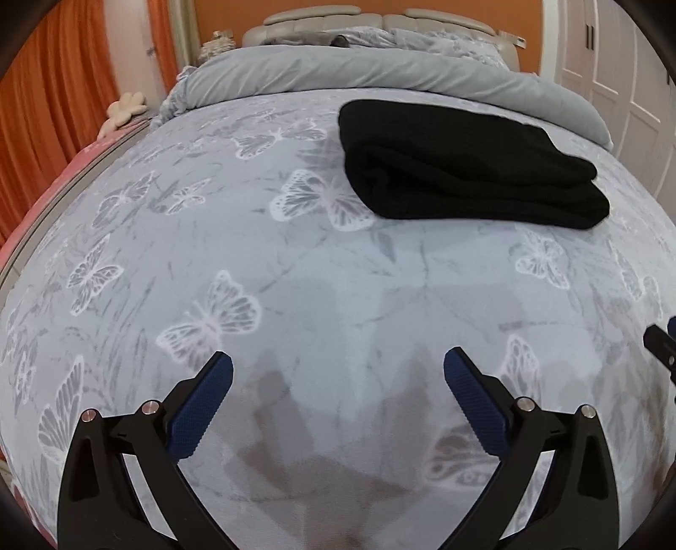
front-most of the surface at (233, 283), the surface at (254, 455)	surface at (254, 455)
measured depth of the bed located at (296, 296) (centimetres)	16.0
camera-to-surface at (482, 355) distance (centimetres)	12.4
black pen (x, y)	Not in the image.
